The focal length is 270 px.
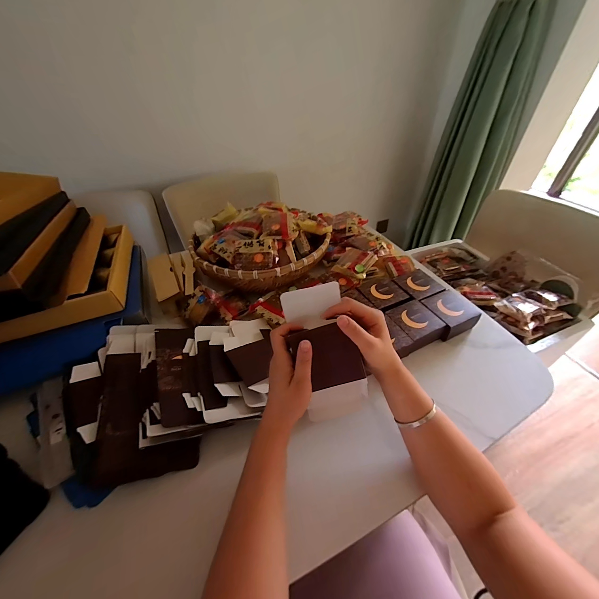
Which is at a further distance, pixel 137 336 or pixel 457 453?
pixel 137 336

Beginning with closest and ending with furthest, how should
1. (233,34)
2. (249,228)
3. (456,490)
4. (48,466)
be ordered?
(456,490) < (48,466) < (249,228) < (233,34)

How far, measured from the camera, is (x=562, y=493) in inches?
37.66

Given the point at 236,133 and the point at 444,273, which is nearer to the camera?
the point at 444,273

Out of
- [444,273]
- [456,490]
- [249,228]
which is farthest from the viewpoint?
[444,273]

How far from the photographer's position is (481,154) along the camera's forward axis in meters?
1.101

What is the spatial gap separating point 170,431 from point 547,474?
134.4 centimetres

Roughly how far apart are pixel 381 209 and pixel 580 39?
0.899 metres

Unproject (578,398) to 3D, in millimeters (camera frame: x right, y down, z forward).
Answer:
(1187, 422, 1144)

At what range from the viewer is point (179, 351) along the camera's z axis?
19.17 inches

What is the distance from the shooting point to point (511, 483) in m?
0.943

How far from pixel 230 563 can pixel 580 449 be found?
1.388 meters

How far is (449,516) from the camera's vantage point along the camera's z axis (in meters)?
0.338

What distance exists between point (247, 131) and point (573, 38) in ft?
4.122

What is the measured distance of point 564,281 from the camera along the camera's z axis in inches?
28.33

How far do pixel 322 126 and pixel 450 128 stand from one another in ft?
1.969

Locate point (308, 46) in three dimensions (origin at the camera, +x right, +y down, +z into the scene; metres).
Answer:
(0.040, -1.124, 1.196)

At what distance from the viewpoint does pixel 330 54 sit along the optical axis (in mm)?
1216

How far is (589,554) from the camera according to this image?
33.38 inches

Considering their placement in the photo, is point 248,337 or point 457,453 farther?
point 248,337

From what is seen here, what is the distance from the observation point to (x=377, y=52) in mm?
1198

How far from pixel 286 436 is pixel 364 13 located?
5.256 ft

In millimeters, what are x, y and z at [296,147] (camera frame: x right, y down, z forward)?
(-16, -799, 1419)
